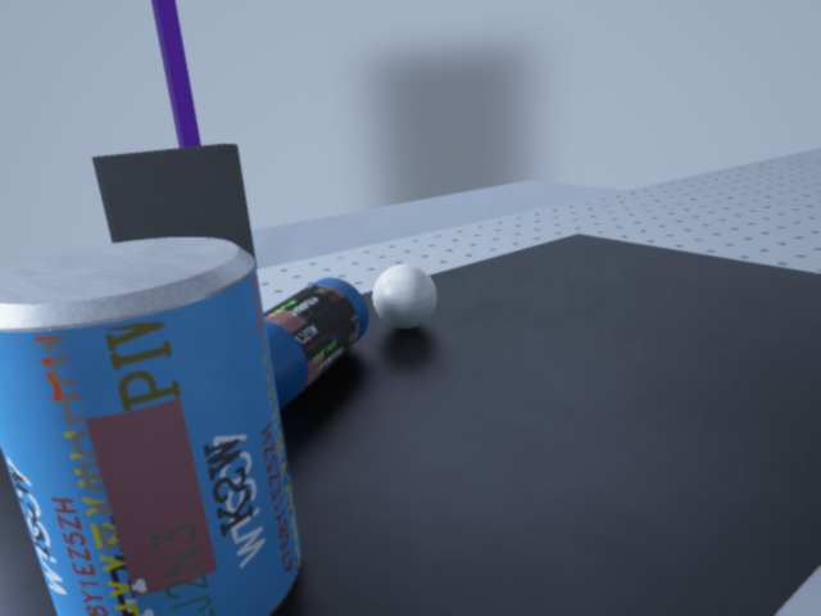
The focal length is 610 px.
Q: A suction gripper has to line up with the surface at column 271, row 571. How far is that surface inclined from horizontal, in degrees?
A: 90
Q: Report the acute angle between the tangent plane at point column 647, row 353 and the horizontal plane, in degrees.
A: 0
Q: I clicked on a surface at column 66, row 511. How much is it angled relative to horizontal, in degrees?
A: 90
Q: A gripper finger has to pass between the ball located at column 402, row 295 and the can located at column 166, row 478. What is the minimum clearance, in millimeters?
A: 178
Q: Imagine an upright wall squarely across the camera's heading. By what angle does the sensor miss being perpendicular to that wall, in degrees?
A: 71
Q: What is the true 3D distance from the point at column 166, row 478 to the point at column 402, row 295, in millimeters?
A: 246
